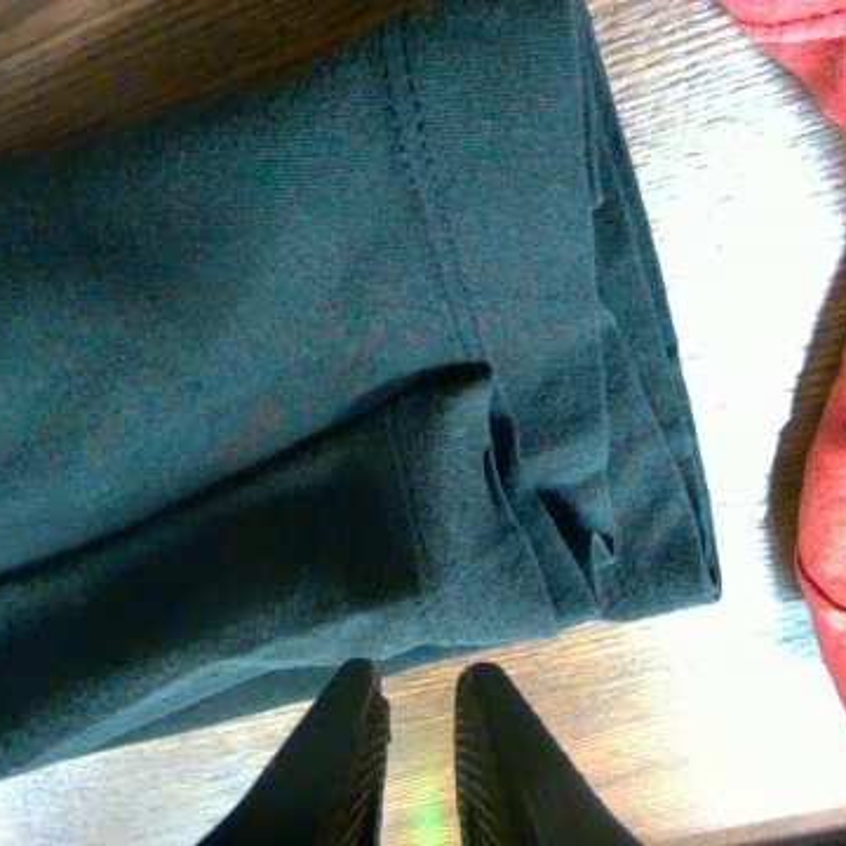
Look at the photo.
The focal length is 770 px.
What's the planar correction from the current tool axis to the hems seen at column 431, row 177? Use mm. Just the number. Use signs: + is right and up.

2, 57

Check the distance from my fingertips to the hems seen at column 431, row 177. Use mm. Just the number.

75

